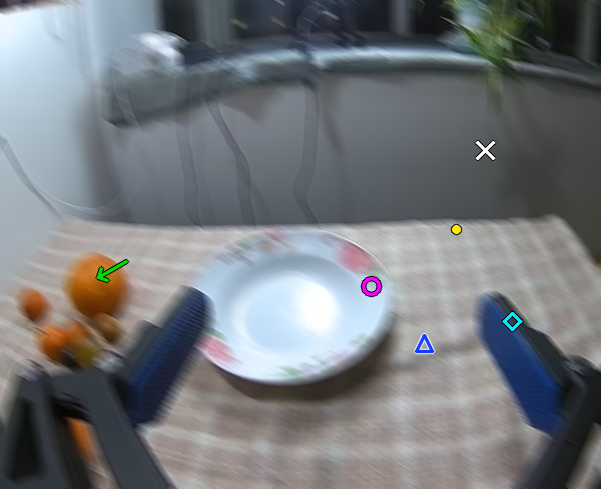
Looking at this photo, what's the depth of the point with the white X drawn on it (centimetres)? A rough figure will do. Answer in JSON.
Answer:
{"result_cm": 48}
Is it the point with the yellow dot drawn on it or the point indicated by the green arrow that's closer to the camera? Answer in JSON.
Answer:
{"result": "point indicated by the green arrow"}
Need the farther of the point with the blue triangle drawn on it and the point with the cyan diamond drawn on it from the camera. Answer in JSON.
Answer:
{"result": "point with the blue triangle drawn on it"}
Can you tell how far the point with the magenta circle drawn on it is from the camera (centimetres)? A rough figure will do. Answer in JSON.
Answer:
{"result_cm": 28}
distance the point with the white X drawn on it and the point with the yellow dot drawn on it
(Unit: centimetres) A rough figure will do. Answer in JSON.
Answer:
{"result_cm": 22}
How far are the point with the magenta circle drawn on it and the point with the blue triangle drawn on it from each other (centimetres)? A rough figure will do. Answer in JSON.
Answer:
{"result_cm": 7}
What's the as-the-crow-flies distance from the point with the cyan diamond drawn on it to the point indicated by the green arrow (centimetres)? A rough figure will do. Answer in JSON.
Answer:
{"result_cm": 35}
